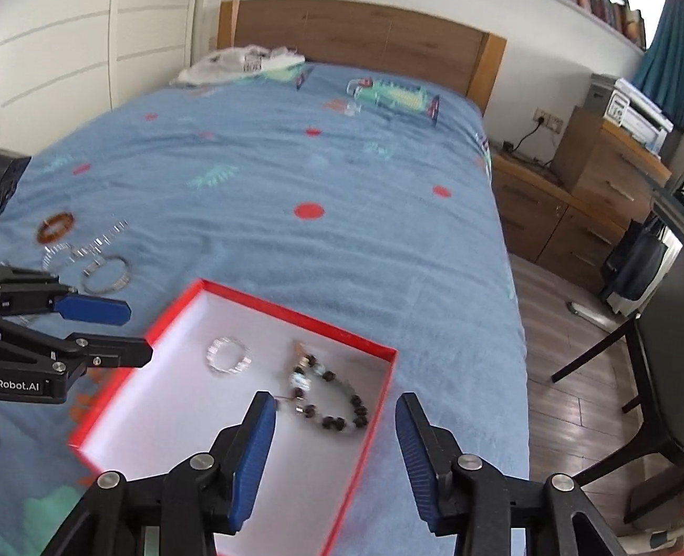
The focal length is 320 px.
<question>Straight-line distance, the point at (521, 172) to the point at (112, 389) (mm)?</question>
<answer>1545 millimetres.</answer>
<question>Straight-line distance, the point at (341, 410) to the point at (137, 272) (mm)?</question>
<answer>290 millimetres.</answer>
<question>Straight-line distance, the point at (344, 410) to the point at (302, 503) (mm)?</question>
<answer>88 millimetres.</answer>
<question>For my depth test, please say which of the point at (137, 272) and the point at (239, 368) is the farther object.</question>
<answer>The point at (137, 272).</answer>
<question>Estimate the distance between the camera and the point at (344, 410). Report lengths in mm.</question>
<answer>257 millimetres.</answer>
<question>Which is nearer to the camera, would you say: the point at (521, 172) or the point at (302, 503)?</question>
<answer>The point at (302, 503).</answer>
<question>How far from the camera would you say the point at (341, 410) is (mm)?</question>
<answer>257 millimetres.</answer>
